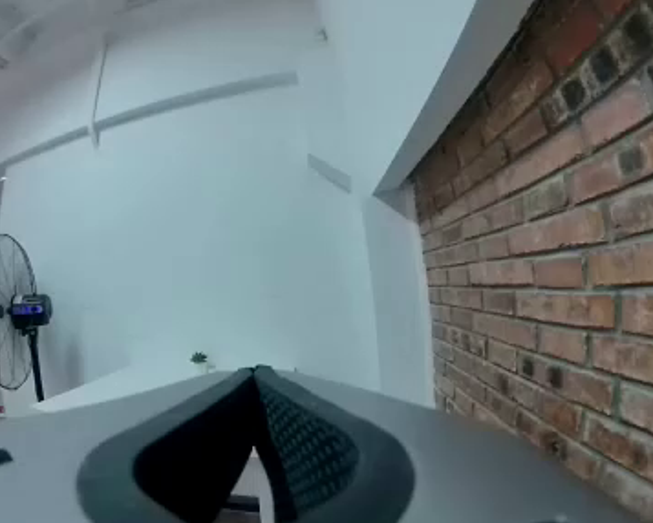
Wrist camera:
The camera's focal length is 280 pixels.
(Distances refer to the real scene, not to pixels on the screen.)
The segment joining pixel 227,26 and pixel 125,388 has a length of 184.7 centimeters.
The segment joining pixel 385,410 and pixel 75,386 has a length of 173.0 centimeters.
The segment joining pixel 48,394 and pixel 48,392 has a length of 1.2 centimeters.
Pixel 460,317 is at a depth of 75.3 centimeters.
